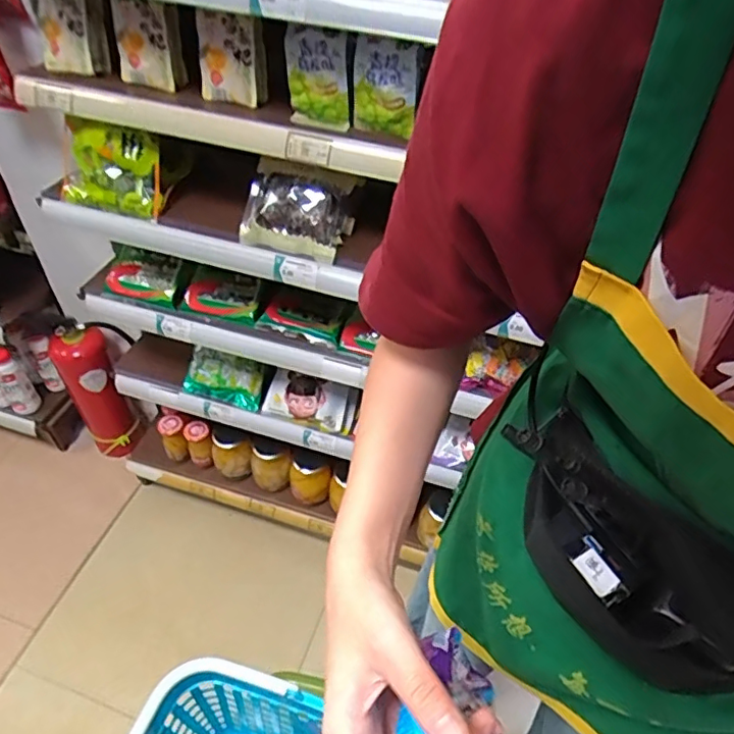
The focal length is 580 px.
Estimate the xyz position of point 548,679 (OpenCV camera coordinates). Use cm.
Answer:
(18.6, 32.0, 59.0)

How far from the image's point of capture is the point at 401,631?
0.286 m

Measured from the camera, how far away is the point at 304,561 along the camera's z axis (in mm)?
1329

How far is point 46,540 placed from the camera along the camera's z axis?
141.7 centimetres

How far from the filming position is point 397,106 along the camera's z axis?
744 millimetres

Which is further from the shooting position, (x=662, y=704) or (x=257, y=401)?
(x=257, y=401)

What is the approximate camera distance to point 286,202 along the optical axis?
33.89 inches

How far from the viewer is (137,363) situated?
3.983 ft

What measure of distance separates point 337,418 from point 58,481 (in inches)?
33.18

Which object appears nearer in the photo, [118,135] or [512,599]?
[512,599]

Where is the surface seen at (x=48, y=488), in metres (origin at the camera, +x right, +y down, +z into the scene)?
(-0.817, 0.312, 1.477)

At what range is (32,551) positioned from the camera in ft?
4.571

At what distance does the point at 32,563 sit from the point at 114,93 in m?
1.098

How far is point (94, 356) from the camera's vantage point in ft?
4.425

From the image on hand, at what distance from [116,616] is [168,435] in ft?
1.292

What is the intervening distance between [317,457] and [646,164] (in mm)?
1059

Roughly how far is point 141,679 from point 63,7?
1224 millimetres

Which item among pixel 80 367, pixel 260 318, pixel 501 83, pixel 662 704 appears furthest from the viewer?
pixel 80 367

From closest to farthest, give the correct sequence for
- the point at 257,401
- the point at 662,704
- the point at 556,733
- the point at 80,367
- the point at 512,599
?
the point at 662,704
the point at 512,599
the point at 556,733
the point at 257,401
the point at 80,367

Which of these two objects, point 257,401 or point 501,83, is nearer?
point 501,83

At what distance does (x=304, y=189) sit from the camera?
2.816ft

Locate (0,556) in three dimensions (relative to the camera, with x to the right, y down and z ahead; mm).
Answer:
(-865, 447, 1361)

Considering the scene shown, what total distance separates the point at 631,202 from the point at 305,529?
3.885ft
